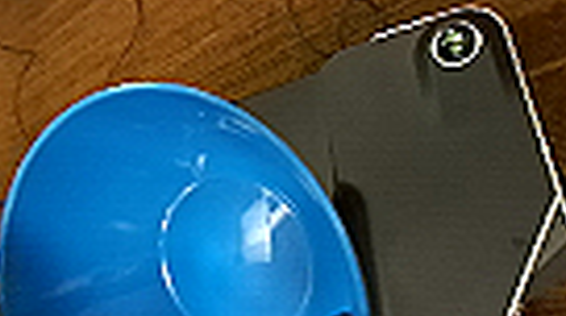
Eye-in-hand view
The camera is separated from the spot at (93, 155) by 6.7 inches.
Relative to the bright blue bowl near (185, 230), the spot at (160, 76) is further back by 33.2 inches.
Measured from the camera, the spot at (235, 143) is 6.3 inches away.
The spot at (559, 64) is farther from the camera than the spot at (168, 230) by 15.7 inches.
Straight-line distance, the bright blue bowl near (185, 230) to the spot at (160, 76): 36.4 inches.
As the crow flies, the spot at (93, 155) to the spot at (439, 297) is 14.5 inches.
